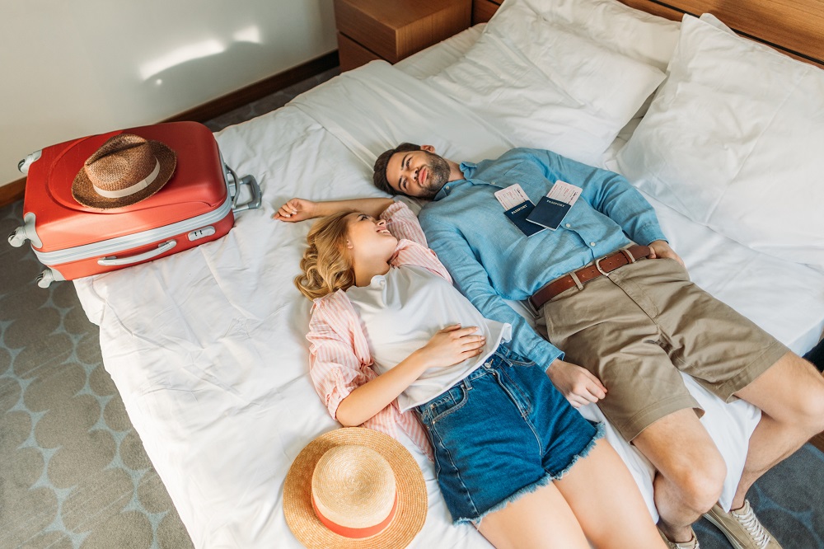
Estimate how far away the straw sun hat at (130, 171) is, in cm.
166.2
